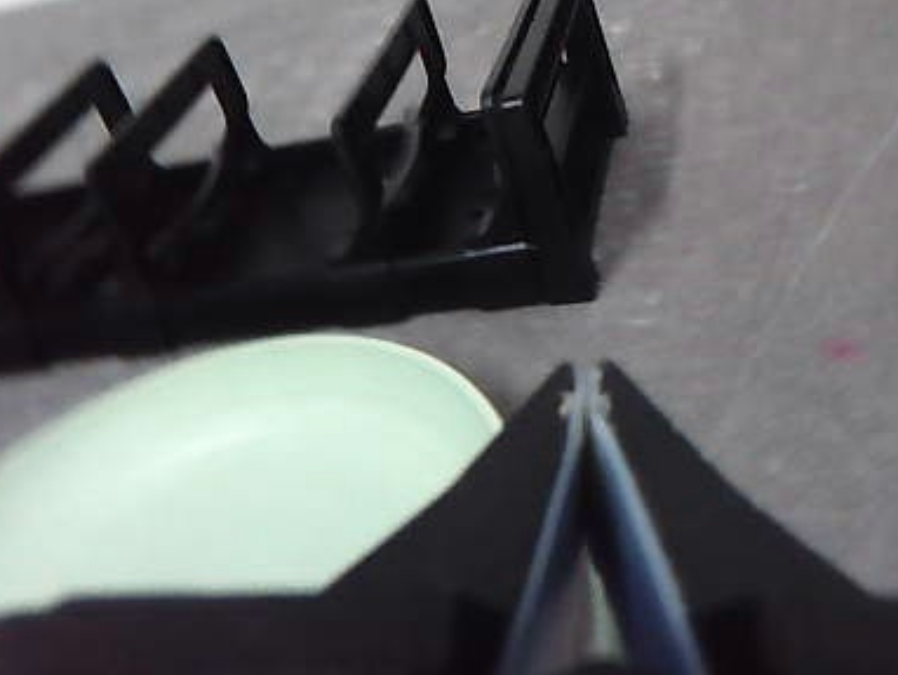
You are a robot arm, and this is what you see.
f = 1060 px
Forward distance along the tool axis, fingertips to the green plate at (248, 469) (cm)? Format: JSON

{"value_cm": 16.1}

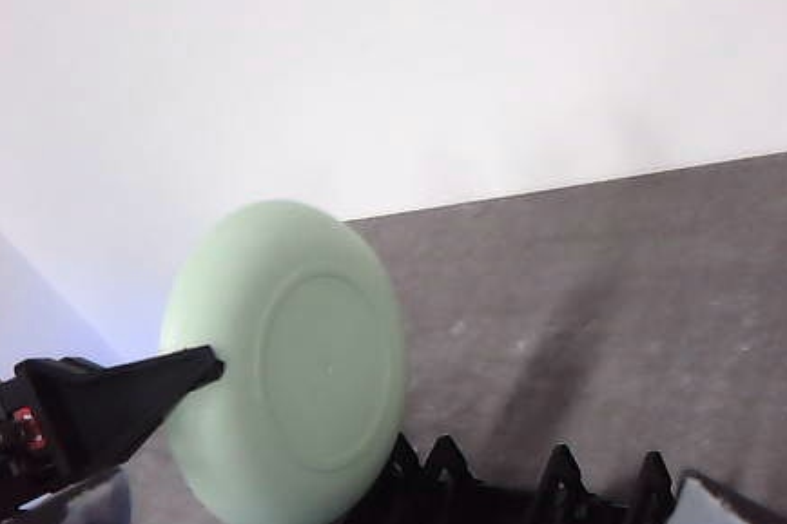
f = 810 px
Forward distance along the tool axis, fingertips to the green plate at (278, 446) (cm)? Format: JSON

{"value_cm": 25.0}

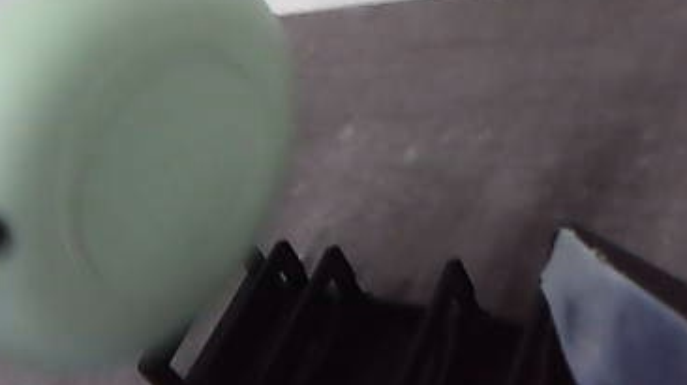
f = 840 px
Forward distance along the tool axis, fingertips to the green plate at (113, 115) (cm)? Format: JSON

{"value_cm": 18.9}

